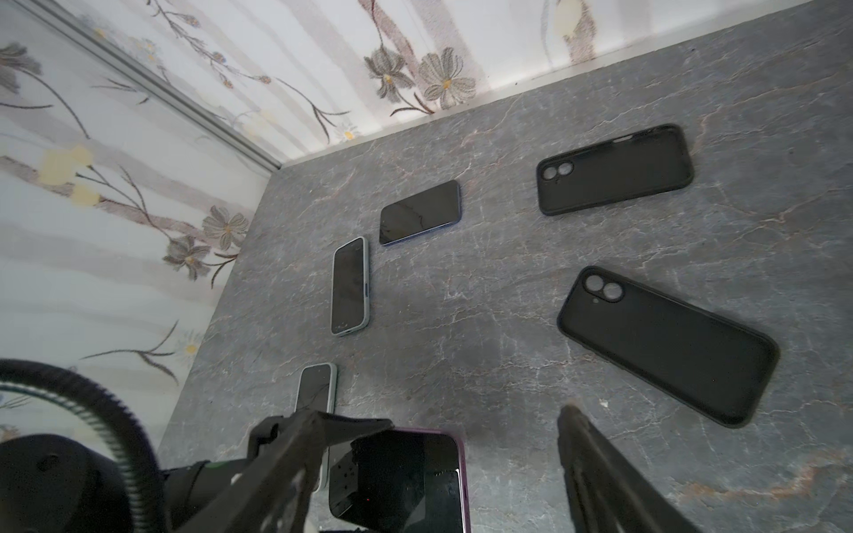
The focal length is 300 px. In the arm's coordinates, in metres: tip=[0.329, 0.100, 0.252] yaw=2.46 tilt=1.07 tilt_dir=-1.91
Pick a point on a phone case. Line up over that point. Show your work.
Phone case: pixel (669, 341)
Spot straight below the gripper: (572, 429)
Offset right in the picture ≈ 0.094 m
Offset up in the picture ≈ 0.062 m
Picture right, in the arm's axes = (cos(yaw), sin(yaw)) = (cos(2.46), sin(2.46)) = (-0.777, 0.630)
Picture up, in the arm's axes = (-sin(yaw), cos(yaw)) = (-0.630, -0.777)
Move = offset right * picture right + offset up * picture up = 0.094 * (-0.777, 0.630) + 0.062 * (-0.630, -0.777) = (-0.112, 0.011) m
New position = tip + move = (0.329, 0.100) + (-0.112, 0.011) = (0.217, 0.111) m
Length of the move = sqrt((-0.112)^2 + 0.011^2) = 0.113 m
Lined up to begin with (within 0.02 m)? 0.113 >= 0.02, so no
